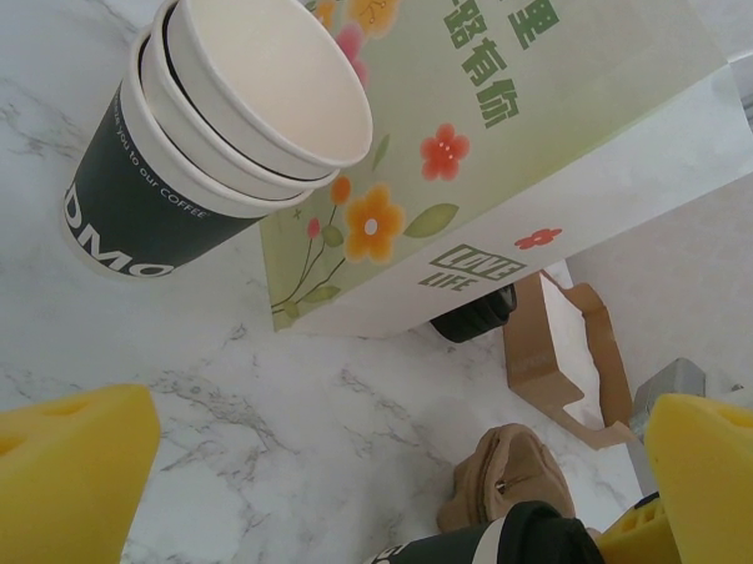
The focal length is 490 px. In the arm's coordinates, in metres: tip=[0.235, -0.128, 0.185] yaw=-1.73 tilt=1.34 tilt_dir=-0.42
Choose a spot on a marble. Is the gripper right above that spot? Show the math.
Marble: pixel (312, 451)
Spot straight below the gripper: (57, 534)
Gap right in the image ≈ 0.116 m
Gap up in the image ≈ 0.064 m
Image right, in the arm's axes = (cos(yaw), sin(yaw)) = (cos(-1.73), sin(-1.73)) = (-0.159, -0.987)
Image up, in the arm's axes = (-sin(yaw), cos(yaw)) = (0.987, -0.159)
Move = gap right × image right + gap up × image up = 0.116 × (-0.159, -0.987) + 0.064 × (0.987, -0.159) = (0.045, -0.125) m
Goal = tip + move = (0.235, -0.128) + (0.045, -0.125) = (0.280, -0.253) m
Length of the move = √(0.045² + (-0.125)²) = 0.133 m
Lined up (within 0.02 m)? 0.133 ≥ 0.02, so no
